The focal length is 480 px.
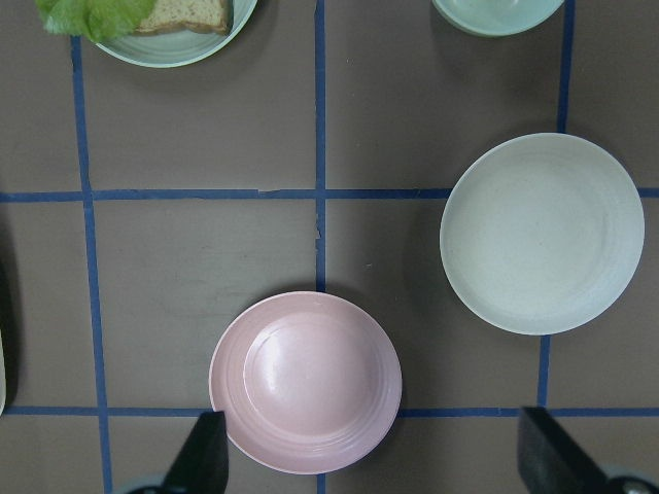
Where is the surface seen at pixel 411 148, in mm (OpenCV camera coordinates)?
(80, -102, 486)

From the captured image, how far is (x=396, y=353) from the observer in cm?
52.0

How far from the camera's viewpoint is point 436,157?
1.598 ft

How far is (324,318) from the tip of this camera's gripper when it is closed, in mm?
351

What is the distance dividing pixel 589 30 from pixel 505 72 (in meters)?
0.090

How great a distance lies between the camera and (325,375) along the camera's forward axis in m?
0.520

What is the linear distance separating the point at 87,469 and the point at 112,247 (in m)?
0.262

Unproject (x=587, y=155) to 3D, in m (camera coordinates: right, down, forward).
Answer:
(0.247, -0.090, 0.462)

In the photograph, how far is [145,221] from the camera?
50.1cm

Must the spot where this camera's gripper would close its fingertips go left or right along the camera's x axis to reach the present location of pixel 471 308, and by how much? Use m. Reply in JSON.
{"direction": "right", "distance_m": 0.129}

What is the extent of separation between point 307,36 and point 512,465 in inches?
20.11

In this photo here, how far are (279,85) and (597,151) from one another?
1.034ft

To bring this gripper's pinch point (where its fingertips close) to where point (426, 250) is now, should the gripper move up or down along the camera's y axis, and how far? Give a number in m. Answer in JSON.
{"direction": "up", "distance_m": 0.056}

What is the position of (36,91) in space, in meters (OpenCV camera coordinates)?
(-0.300, -0.160, 0.483)

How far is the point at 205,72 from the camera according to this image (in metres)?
0.478

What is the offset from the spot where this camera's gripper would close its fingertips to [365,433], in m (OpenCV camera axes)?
(0.023, 0.143, 0.359)

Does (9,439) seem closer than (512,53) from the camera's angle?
No

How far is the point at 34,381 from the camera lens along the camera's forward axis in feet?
1.734

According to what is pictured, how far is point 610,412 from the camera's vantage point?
0.524m

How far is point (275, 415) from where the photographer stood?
0.528 m

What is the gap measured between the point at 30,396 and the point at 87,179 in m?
0.254

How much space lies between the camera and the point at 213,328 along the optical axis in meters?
0.519

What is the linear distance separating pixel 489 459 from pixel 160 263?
42.2cm

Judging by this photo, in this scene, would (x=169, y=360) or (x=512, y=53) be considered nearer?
(x=512, y=53)
